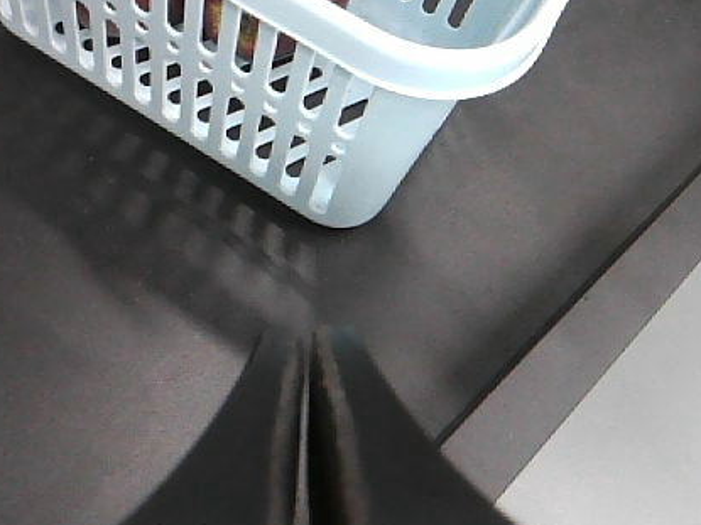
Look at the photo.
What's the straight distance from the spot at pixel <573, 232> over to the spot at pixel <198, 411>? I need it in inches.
about 8.2 inches
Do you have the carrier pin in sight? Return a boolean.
false
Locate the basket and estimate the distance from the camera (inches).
<345, 44>, 10.3 inches
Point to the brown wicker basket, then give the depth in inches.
not in the image
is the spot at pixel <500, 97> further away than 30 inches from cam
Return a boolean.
false
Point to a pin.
not in frame
